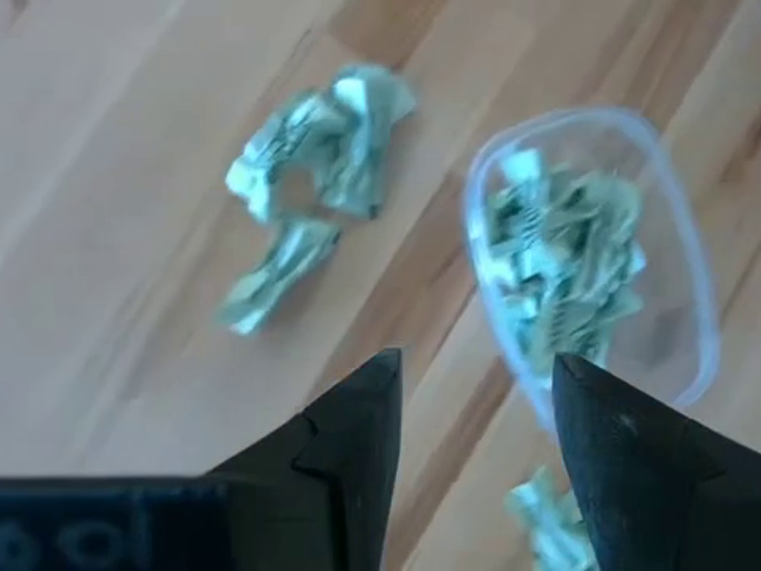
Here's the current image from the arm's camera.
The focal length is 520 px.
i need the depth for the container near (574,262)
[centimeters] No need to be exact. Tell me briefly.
Close to 23 cm.
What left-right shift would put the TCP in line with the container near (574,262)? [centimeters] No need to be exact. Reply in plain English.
5 cm to the right to line up with the container near (574,262).
